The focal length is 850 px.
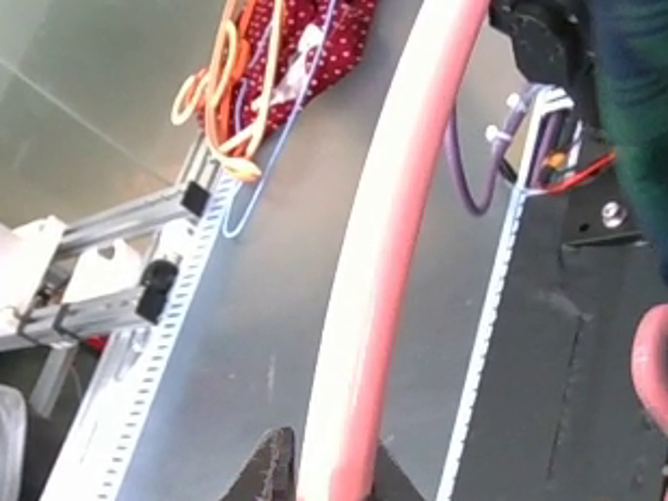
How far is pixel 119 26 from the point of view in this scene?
163.8cm

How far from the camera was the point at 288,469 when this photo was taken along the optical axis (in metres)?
0.114

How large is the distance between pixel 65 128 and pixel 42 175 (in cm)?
14.9

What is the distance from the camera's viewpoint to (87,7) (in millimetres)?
1611

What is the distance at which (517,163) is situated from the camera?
0.577 metres

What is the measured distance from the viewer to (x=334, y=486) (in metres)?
0.104

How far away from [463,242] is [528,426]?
0.155 meters

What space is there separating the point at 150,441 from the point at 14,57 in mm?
1211

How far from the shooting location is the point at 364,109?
0.755 m

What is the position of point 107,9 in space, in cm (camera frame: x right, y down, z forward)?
(-42.0, -44.2, 161.4)

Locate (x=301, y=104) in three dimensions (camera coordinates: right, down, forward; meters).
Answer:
(-0.030, -0.134, 0.811)

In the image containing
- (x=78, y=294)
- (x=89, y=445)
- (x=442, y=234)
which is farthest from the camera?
(x=78, y=294)

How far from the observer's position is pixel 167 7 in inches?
63.39

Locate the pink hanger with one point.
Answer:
(431, 143)

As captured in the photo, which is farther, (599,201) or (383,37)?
(383,37)

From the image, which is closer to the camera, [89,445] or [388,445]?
[388,445]

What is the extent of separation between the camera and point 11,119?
1774 mm

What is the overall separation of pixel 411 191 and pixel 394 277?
0.50 inches
